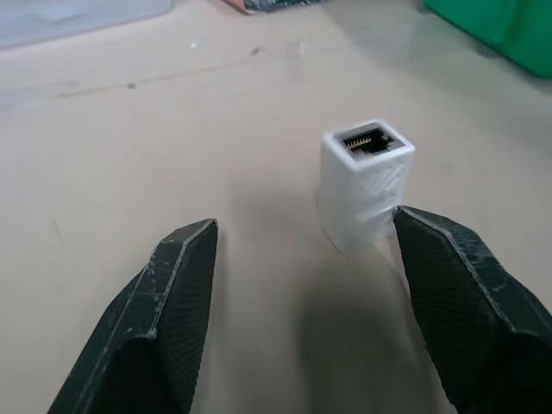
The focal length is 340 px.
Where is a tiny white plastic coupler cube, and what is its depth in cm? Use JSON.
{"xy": [366, 186], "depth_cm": 9.0}
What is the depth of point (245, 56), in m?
0.21
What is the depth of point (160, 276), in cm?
6.6
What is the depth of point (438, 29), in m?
0.23
